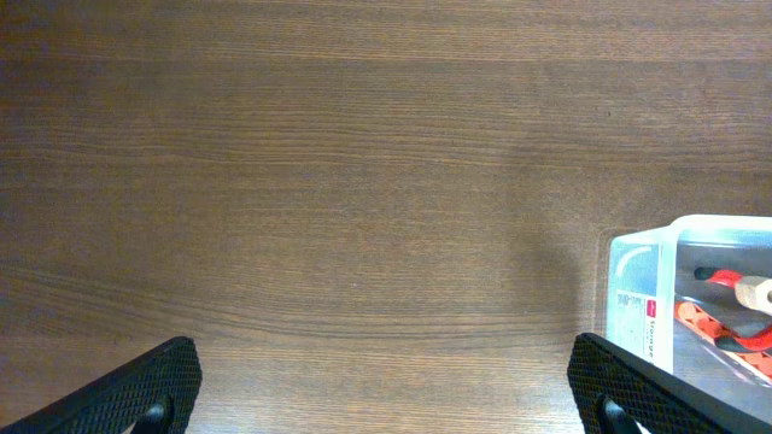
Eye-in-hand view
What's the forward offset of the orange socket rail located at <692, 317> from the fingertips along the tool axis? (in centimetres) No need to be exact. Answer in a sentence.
Counting only the direction the gripper points, the orange socket rail located at <692, 317> is ahead of the jaw tips by 19 cm.
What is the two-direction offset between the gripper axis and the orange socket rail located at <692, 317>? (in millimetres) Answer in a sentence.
Aligning the claw with the orange socket rail located at <692, 317> in the tool frame takes 259 mm right and 149 mm down.
